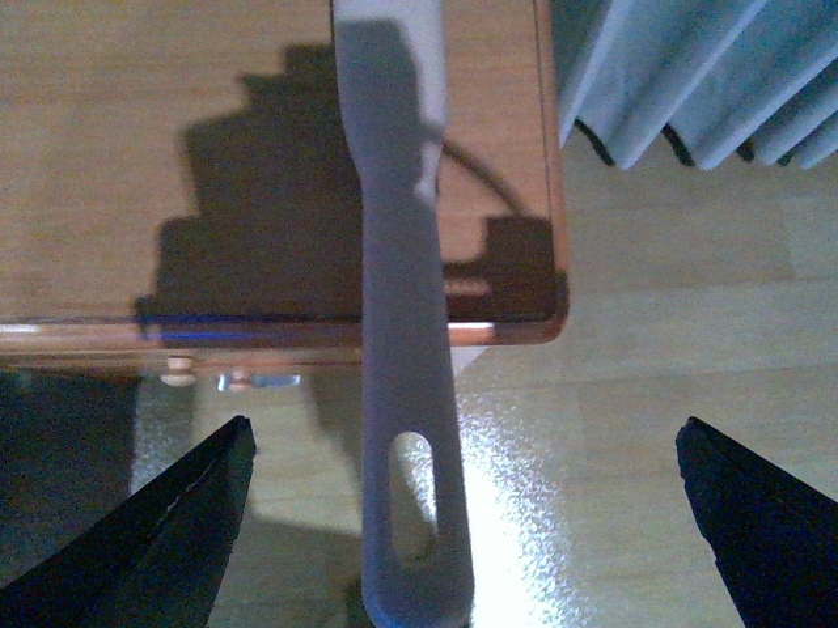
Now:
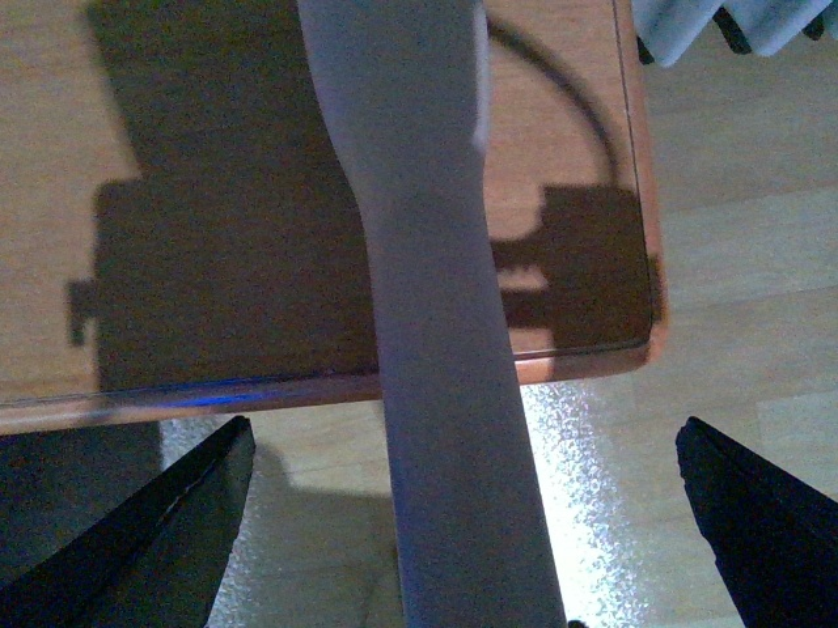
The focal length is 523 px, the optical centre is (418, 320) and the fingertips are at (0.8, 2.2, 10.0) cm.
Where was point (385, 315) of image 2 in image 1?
[370, 253]
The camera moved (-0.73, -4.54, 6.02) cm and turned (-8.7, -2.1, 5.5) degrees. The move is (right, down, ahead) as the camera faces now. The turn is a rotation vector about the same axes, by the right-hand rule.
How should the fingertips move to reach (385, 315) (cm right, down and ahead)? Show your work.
Match in image 1: (370, 253)
Lens distortion: small
With the camera's turn undone = (370, 253) rotated by (8.7, 2.1, -5.5) degrees = (378, 175)
Shift in y = 175 - 315 = -140 px
Pixels from centre = 175 - 320 = -145 px
Depth = (focal length · move down - pixels from centre · move ahead) / shift = (523 · (-4.54) - (-145) · 6.02) / (-140) = (-2374.42 - (-872.9)) / (-140) = -1501.52 / (-140) = 10.7 cm
Right of the camera = (x - centre x) · depth / focal length = (385 - 418) · 10.7 / 523 = -0.7 cm
Down from the camera = (y - centre y) · depth / focal length = (315 - 320) · 10.7 / 523 = -0.1 cm
From the fingertips = (right, down, depth) - fingertips = (-0.7, -0.1, 10.7) - (0.8, 2.2, 10.0) = (-1.5, -2.3, 0.7) cm
Would closing now pinch that exact spot? no
